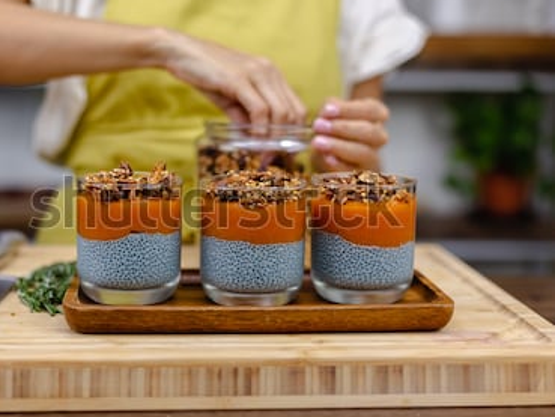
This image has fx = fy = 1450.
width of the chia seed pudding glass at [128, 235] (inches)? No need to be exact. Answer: Close to 3 inches.
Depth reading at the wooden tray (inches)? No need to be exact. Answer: The wooden tray sits about 43 inches away.
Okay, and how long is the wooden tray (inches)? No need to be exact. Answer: That's around 11 inches.
